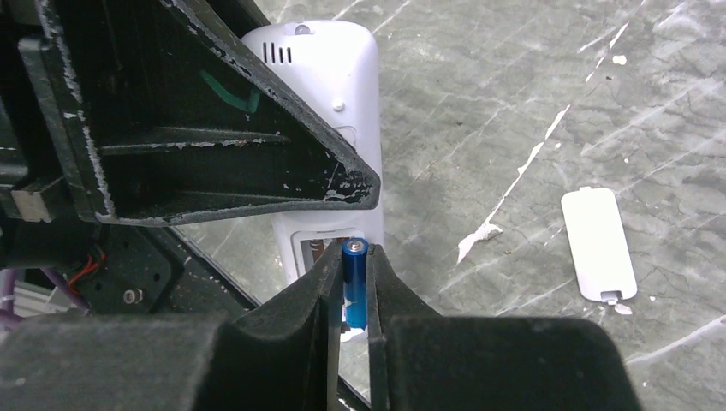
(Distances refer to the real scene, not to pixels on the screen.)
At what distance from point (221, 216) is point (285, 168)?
0.025m

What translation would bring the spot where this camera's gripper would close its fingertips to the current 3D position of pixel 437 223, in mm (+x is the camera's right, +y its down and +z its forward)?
(48, -6, 82)

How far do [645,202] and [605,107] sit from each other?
5.8 centimetres

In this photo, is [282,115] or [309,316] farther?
[282,115]

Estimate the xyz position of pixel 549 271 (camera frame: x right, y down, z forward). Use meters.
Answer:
(0.102, 0.038, 0.210)

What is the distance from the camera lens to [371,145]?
0.410 feet

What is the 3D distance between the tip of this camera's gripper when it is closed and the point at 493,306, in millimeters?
110

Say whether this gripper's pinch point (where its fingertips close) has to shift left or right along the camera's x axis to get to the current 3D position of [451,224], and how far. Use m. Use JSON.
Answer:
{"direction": "right", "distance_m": 0.056}

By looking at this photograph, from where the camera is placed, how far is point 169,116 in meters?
0.105

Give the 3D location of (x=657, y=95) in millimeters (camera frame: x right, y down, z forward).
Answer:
(162, -61, 207)

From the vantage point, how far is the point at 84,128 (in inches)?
3.54

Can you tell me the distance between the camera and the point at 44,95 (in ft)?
0.281

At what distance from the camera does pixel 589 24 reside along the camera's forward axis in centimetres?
22.2

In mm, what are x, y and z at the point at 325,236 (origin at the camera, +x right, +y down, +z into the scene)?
(-17, 13, 142)

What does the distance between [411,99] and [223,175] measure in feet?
0.531

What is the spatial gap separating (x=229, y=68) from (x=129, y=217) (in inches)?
2.03

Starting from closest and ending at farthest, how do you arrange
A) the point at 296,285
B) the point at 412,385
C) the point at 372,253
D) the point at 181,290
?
the point at 412,385 < the point at 296,285 < the point at 372,253 < the point at 181,290

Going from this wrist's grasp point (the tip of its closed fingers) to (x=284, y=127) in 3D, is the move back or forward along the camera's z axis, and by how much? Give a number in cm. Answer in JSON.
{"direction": "back", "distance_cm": 4.0}

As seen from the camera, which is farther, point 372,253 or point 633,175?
point 633,175

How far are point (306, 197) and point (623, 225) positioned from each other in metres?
0.180

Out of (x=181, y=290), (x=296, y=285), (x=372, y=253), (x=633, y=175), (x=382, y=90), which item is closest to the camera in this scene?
(x=296, y=285)

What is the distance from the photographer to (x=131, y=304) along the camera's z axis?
0.905 ft

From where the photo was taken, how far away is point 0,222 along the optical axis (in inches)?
8.97

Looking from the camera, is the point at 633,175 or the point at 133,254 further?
the point at 133,254

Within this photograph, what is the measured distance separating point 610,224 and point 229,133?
19.9 cm

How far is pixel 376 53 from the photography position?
119 mm

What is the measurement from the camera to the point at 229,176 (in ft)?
0.380
